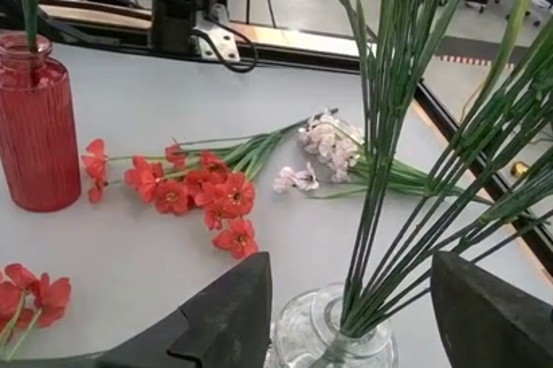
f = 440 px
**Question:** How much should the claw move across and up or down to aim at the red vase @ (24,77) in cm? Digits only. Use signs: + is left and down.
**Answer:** [20.0, -3.0]

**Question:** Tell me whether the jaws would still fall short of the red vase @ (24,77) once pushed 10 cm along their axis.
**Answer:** Yes.

